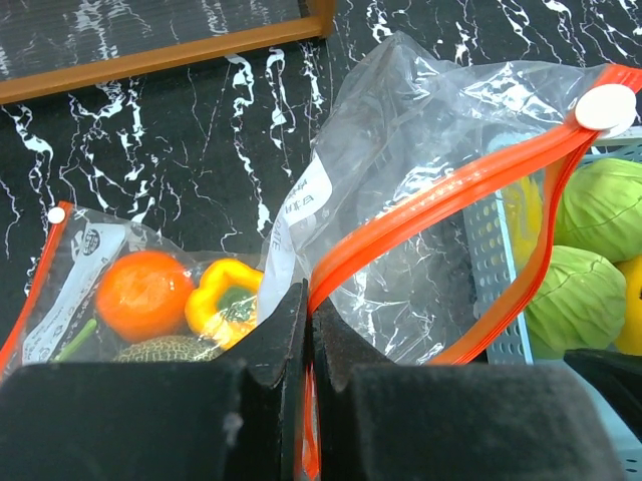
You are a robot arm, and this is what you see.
The spot at pixel (440,276) and the spot at pixel (147,276): distance, in centimetres? Round it.
26

Please tell me the depth of the spot at pixel (147,276) as seen from the camera. Use centimetres. Round it.
30

Tell me how far into the scene the spot at pixel (408,329) sits, measured from the camera. Use centimetres. Round it.
37

I'd like to know which is nearer the camera: the spot at pixel (615,234) or the spot at pixel (115,17).
spot at pixel (615,234)

how far is the spot at pixel (209,178) from the spot at pixel (474,62) in real life
Use centimetres. Round it.
32

What distance is the spot at pixel (440,276) from the camera at, in centimetres? Round it.
38

What's the range from the camera to the spot at pixel (474,62), in centimetres? Round it.
44

Estimate the camera's range to the spot at pixel (209,178). Use centimetres. Round it.
39

